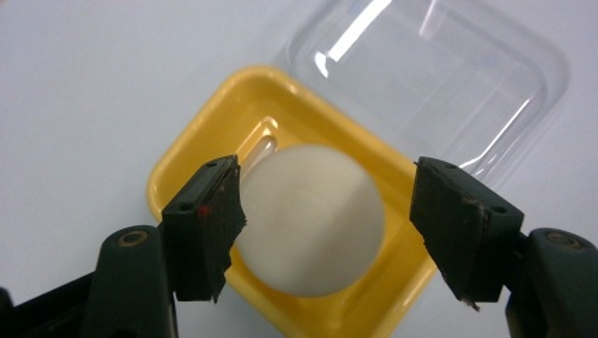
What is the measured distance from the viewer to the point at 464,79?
176mm

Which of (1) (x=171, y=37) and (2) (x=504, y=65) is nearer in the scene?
(2) (x=504, y=65)

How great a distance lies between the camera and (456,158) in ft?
0.555

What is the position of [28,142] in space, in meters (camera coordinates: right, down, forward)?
(-0.181, -0.018, 0.204)

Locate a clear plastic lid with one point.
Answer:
(437, 78)

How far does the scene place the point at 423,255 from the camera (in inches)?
5.46

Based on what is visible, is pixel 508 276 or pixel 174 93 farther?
pixel 174 93

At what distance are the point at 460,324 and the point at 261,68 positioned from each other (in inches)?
6.43

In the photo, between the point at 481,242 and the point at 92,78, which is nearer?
the point at 481,242

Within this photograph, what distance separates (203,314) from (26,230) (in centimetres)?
13.0

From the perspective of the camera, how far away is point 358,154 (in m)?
0.151

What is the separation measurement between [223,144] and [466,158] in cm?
13.4

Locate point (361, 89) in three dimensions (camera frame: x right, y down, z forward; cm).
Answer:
(3.7, -4.8, 18.2)

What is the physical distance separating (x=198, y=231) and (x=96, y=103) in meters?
0.184

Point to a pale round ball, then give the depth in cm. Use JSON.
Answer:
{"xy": [310, 218], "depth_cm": 12.7}

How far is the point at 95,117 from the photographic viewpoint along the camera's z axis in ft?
0.659

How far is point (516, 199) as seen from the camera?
163 millimetres

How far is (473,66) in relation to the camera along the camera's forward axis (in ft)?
0.580

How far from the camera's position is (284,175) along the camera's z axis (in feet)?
0.440
